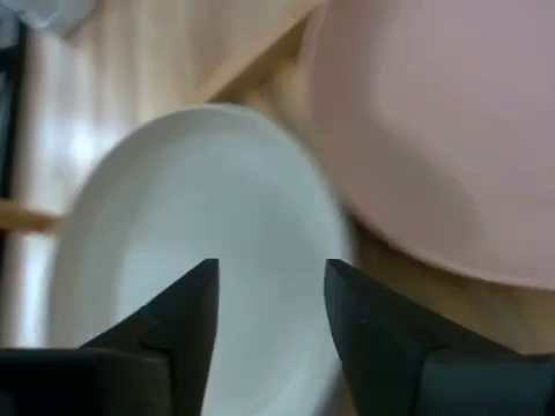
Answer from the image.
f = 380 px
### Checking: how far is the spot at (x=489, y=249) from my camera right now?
It's roughly 5.9 inches from the lens.

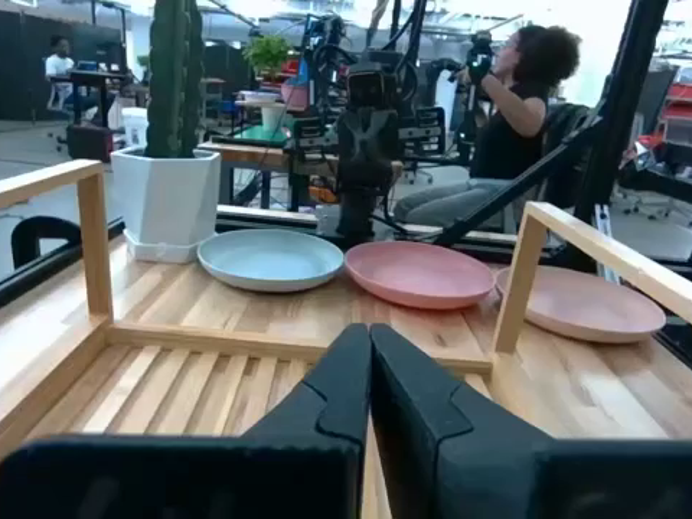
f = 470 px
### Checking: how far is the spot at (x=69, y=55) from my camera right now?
It's roughly 180.4 inches from the lens.

